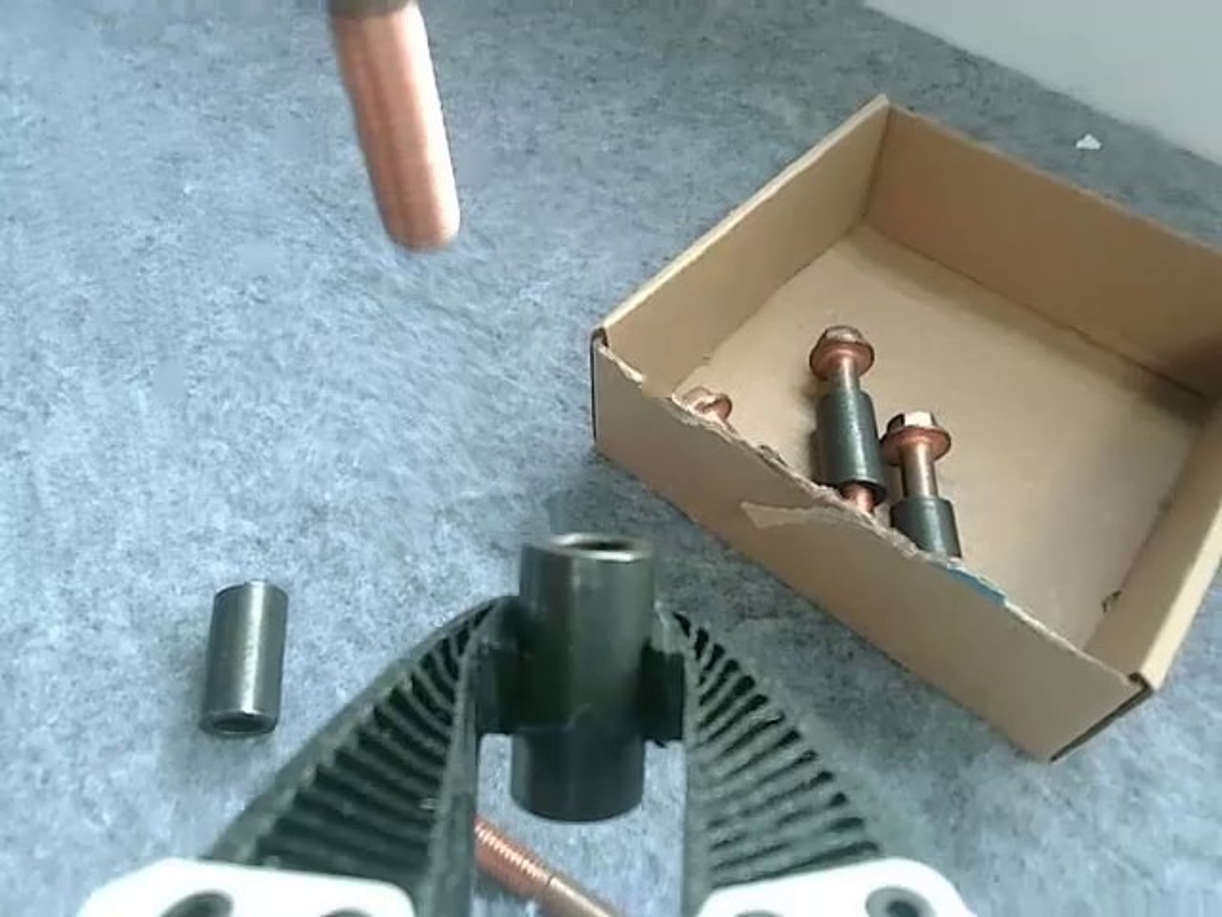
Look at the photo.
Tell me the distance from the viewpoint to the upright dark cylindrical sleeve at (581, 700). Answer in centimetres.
11.4 centimetres.

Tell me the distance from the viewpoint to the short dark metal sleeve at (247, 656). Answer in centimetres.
21.0 centimetres.

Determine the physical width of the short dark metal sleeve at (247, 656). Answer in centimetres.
1.8 centimetres.

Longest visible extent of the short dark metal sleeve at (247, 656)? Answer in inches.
1.5 inches.

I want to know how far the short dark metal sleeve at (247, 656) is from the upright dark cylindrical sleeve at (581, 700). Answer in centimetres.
13.1 centimetres.

